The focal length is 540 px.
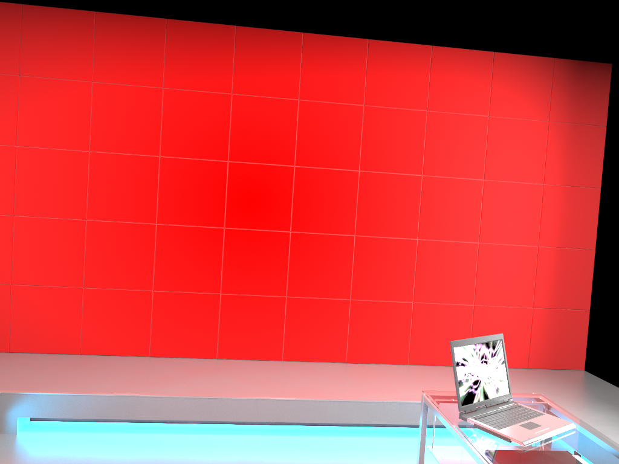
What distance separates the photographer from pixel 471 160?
4213 millimetres

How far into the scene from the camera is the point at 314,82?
404cm

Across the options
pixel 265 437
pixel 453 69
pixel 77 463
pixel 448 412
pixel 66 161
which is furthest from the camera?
pixel 453 69

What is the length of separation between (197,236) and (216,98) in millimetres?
1037

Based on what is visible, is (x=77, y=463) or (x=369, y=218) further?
(x=369, y=218)

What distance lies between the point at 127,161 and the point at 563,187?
3396mm

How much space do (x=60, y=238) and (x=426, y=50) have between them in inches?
121

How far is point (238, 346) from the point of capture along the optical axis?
409 cm

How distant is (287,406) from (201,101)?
2.24 m

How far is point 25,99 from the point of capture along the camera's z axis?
382cm

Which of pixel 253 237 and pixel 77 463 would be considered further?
pixel 253 237

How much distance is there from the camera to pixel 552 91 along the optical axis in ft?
14.0

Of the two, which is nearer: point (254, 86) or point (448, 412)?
point (448, 412)

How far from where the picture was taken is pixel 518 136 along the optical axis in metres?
4.24

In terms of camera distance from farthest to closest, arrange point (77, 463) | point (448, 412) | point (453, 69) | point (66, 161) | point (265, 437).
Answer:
point (453, 69) → point (66, 161) → point (265, 437) → point (77, 463) → point (448, 412)

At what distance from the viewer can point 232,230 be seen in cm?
404

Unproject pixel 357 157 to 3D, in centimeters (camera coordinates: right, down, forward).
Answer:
(37, -57, 411)

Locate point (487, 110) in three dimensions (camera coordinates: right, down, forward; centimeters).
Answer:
(140, -96, 420)

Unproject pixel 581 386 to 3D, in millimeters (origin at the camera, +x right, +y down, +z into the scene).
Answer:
(2018, 1147, 3982)

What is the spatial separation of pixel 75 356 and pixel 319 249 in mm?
1957

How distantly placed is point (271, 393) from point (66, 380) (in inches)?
51.3

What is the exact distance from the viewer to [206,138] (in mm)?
3977

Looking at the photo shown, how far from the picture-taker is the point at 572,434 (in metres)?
1.95
